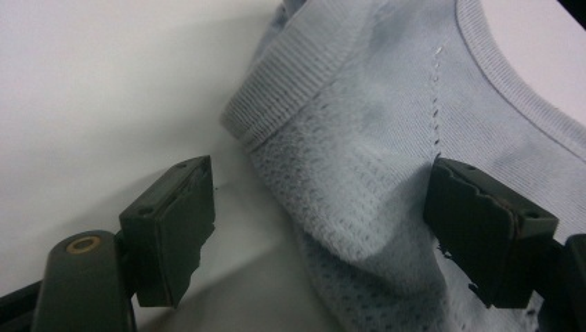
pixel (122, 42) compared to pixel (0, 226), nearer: pixel (0, 226)
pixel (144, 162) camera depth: 103 millimetres
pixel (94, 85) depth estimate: 108 millimetres
